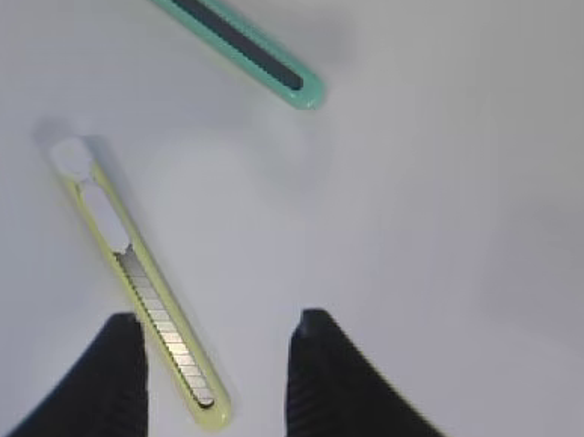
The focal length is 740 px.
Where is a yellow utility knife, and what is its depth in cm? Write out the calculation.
Position in the image: (126, 252)
Edge pixels: (63, 142), (223, 426)
Apparent size = sqrt((223 - 63)^2 + (426 - 142)^2) = 326 px
Real size: about 12.6 cm
Depth = focal length * real size / apparent size = 740 * 12.6 / 326 = 28.6 cm
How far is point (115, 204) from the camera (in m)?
0.284
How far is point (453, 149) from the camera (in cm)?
31.1
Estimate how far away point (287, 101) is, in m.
0.300
